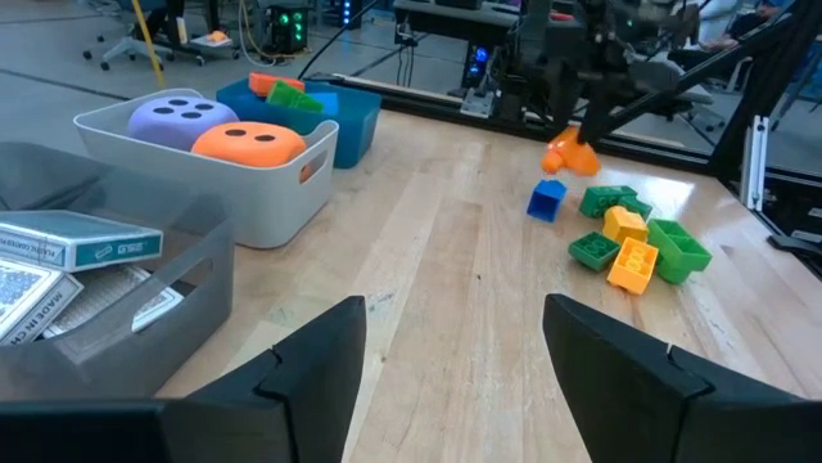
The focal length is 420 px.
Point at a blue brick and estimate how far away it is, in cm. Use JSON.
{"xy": [549, 192], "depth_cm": 47.9}
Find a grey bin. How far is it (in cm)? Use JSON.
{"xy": [107, 362], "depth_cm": 20.4}
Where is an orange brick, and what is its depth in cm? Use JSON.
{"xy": [632, 270], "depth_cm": 38.3}
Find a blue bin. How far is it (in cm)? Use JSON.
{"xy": [349, 143], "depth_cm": 50.7}
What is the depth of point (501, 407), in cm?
27.3
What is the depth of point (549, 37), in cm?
44.1
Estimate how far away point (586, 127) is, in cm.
47.7
